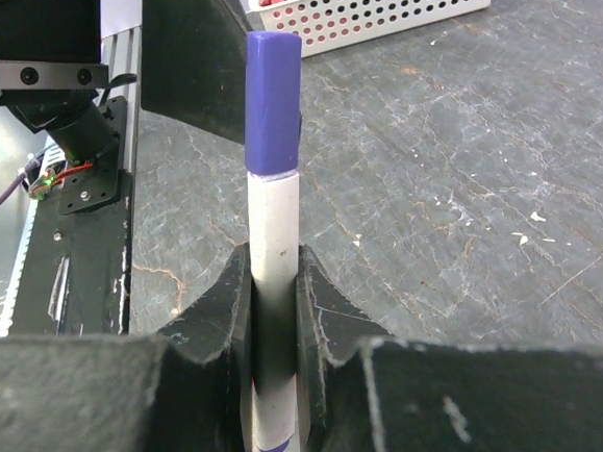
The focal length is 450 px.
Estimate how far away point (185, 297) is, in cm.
39.3
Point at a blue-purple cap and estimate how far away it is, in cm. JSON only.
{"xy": [273, 46], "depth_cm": 9.3}
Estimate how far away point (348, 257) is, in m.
0.377
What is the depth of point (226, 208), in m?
0.446
